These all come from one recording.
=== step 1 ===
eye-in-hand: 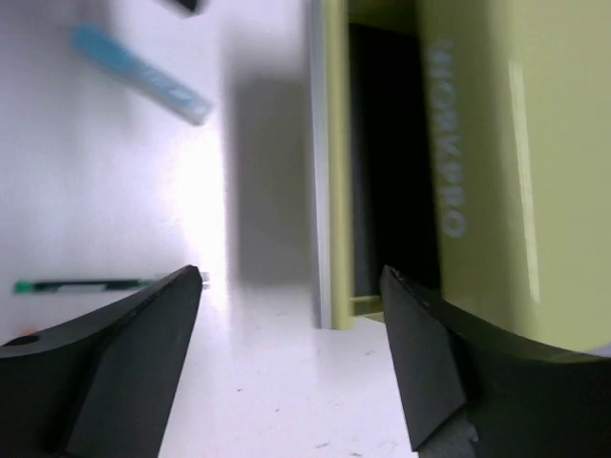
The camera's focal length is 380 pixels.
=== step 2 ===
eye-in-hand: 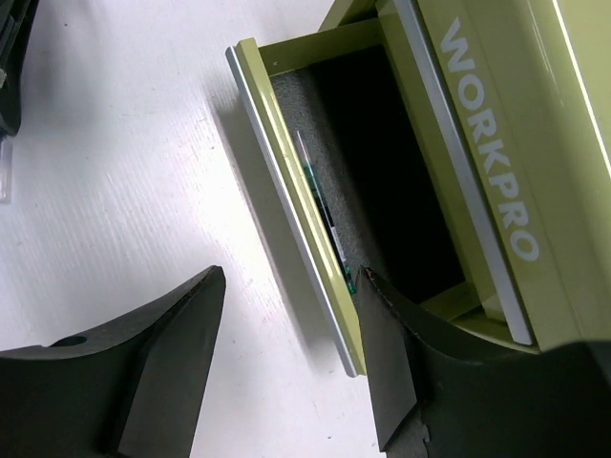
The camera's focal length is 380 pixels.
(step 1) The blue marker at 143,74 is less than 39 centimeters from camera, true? yes
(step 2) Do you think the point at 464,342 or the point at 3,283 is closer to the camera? It's the point at 464,342.
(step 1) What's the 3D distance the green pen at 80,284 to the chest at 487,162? Close to 30.6 centimeters.
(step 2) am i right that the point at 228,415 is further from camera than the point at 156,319 yes
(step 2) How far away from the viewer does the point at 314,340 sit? The point at 314,340 sits about 32.9 centimeters away.
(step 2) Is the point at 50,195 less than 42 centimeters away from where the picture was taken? yes
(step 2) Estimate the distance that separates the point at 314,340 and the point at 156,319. Close to 25.2 centimeters.
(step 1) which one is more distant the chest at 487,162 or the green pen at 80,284 The green pen, by depth.
